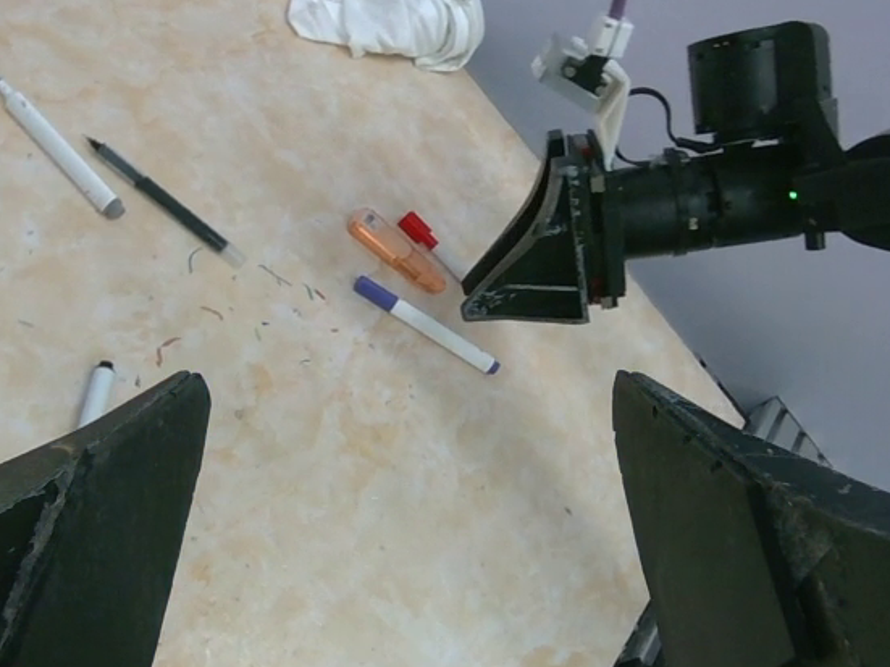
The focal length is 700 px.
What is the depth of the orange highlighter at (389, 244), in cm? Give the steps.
Real span ≈ 8.7 cm
Endpoints: (353, 215), (444, 288)
Span in the image = √((444 - 353)² + (288 - 215)²) = 117 px
Distance = focal length × real span / span in the image = 700 × 8.7 / 117 = 52.1 cm
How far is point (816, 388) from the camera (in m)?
0.714
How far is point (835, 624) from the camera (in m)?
0.069
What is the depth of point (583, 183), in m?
0.382
